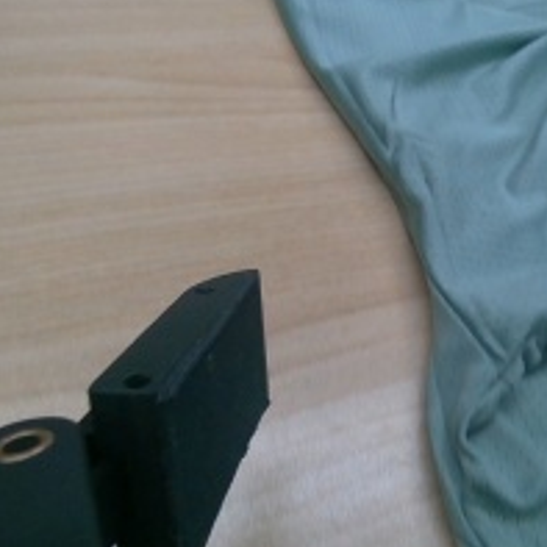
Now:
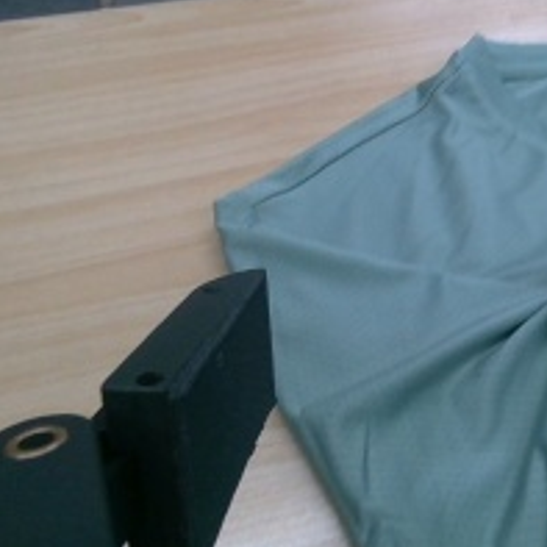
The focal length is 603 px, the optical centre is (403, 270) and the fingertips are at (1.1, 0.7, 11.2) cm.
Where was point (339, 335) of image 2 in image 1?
[370, 25]
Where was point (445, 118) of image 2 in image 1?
out of view
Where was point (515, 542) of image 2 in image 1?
[525, 184]
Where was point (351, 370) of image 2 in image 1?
[379, 46]
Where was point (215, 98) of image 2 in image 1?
out of view
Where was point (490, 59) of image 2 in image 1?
out of view
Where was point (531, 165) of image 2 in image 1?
out of view
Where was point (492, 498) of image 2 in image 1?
[506, 154]
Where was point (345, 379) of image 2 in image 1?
[374, 50]
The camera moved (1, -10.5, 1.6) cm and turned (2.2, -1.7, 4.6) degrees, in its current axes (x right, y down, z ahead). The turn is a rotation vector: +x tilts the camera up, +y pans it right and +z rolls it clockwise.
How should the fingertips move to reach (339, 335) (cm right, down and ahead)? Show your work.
In image 1: (370, 25)
Lens distortion: small
Without the rotation = (370, 25) rotated by (-2.2, 1.7, -4.6) degrees = (370, 55)
Shift in y = 55 - 335 = -280 px
Pixels from centre = 55 - 270 = -215 px
Depth = (focal length · move down - pixels from centre · move ahead) / shift = (603 · (-10.5) - (-215) · 1.6) / (-280) = (-6331.5 - (-344)) / (-280) = -5987.5 / (-280) = 21.4 cm
Right of the camera = (x - centre x) · depth / focal length = (339 - 403) · 21.4 / 603 = -2.3 cm
Down from the camera = (y - centre y) · depth / focal length = (335 - 270) · 21.4 / 603 = 2.3 cm
Offset = (right, down, depth) - fingertips = (-2.3, 2.3, 21.4) - (1.1, 0.7, 11.2) = (-3.4, 1.6, 10.2) cm
Between the fingers? no
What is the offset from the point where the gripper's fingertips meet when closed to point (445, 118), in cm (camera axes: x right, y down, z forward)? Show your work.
In image 1: out of view, so can't triangulate
Depth ≈ 28.1 cm
Right of the camera = (x - centre x) · depth / focal length = (445 - 403) · 28.1 / 603 = 2.0 cm
Down from the camera = (y - centre y) · depth / focal length = (118 - 270) · 28.1 / 603 = -7.1 cm
Offset = (right, down, depth) - fingertips = (2.0, -7.1, 28.1) - (1.1, 0.7, 11.2) = (0.9, -7.8, 16.9) cm
Between the fingers? no
